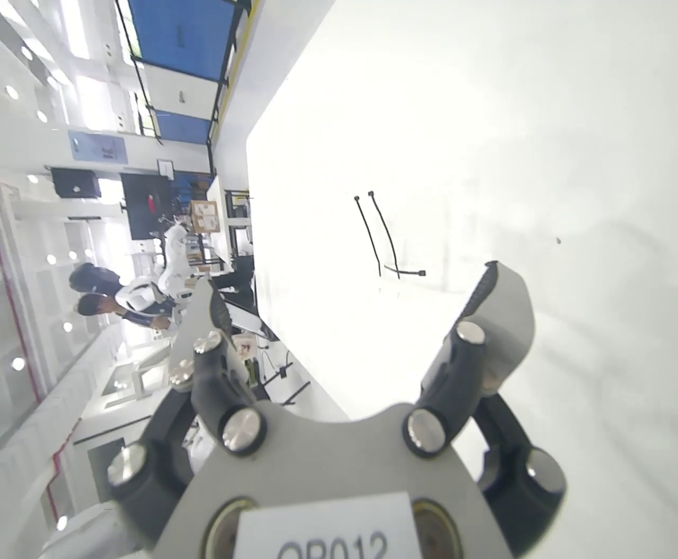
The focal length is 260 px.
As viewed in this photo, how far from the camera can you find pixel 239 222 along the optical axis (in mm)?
1721

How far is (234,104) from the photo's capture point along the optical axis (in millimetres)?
3090

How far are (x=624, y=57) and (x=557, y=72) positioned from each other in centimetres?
2.8

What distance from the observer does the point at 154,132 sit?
4405 millimetres

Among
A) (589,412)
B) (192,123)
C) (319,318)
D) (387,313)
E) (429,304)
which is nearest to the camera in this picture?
(589,412)

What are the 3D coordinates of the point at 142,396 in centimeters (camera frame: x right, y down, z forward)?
(-442.9, 286.9, 512.8)

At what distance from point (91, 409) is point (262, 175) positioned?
7.15 m

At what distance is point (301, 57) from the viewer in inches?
15.06

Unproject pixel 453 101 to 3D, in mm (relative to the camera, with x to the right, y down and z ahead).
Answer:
(88, -132, 191)

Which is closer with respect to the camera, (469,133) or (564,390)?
(564,390)

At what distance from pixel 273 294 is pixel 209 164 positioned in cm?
572.1

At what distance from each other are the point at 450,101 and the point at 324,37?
9.72 inches

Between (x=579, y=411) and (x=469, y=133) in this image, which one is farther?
(x=469, y=133)

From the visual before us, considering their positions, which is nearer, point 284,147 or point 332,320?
point 332,320

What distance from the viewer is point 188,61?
2877 millimetres

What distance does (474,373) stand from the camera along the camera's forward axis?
0.07 meters

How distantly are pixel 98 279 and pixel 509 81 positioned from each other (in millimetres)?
2153

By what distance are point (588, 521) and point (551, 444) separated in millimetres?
43

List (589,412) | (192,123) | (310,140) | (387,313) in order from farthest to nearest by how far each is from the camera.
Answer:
1. (192,123)
2. (310,140)
3. (387,313)
4. (589,412)

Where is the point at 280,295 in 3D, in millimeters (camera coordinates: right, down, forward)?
(-157, 73, 604)

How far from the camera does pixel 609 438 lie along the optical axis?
133 millimetres

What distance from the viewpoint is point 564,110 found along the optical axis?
0.14m

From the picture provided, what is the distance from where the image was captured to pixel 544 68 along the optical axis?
5.61 inches
